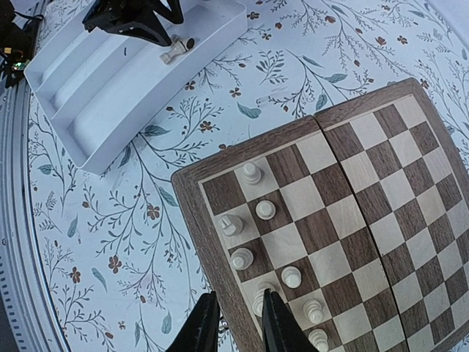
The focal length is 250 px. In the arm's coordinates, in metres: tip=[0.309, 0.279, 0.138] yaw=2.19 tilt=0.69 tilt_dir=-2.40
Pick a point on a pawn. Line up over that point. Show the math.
Pawn: pixel (242, 257)
Going straight down, the gripper lands at: (251, 269)
Offset right in the image: about -0.007 m
Offset up in the image: about 0.011 m
Image right, in the arm's axes = (cos(yaw), sin(yaw)) = (cos(2.19), sin(2.19)) = (-0.580, 0.814)
Image up, in the arm's axes = (-sin(yaw), cos(yaw)) = (-0.814, -0.580)
Move = offset right * image right + offset up * image up = -0.007 * (-0.580, 0.814) + 0.011 * (-0.814, -0.580) = (-0.005, -0.012) m
Goal = tip + move = (0.309, 0.279) + (-0.005, -0.012) = (0.304, 0.267) m
Length of the move = sqrt((-0.005)^2 + (-0.012)^2) = 0.013 m
Lined up before the move (within 0.02 m)? 0.013 < 0.02, so yes
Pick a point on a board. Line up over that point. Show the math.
Board: pixel (365, 182)
Going straight down, the gripper lands at: (251, 269)
Offset right in the image: about 0.103 m
Offset up in the image: about 0.068 m
Image right, in the arm's axes = (cos(yaw), sin(yaw)) = (cos(2.19), sin(2.19)) = (-0.580, 0.814)
Image up, in the arm's axes = (-sin(yaw), cos(yaw)) = (-0.814, -0.580)
Move = offset right * image right + offset up * image up = 0.103 * (-0.580, 0.814) + 0.068 * (-0.814, -0.580) = (-0.115, 0.044) m
Goal = tip + move = (0.309, 0.279) + (-0.115, 0.044) = (0.194, 0.323) m
Length of the move = sqrt((-0.115)^2 + 0.044^2) = 0.123 m
Lined up before the move (within 0.02 m)? 0.123 >= 0.02, so no
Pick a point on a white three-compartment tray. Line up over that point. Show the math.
White three-compartment tray: pixel (100, 83)
Going straight down, the gripper lands at: (251, 269)
Offset right in the image: about -0.189 m
Offset up in the image: about 0.216 m
Image right, in the arm's axes = (cos(yaw), sin(yaw)) = (cos(2.19), sin(2.19)) = (-0.580, 0.814)
Image up, in the arm's axes = (-sin(yaw), cos(yaw)) = (-0.814, -0.580)
Move = offset right * image right + offset up * image up = -0.189 * (-0.580, 0.814) + 0.216 * (-0.814, -0.580) = (-0.066, -0.279) m
Goal = tip + move = (0.309, 0.279) + (-0.066, -0.279) = (0.243, 0.000) m
Length of the move = sqrt((-0.066)^2 + (-0.279)^2) = 0.287 m
Lined up before the move (within 0.02 m)? 0.287 >= 0.02, so no
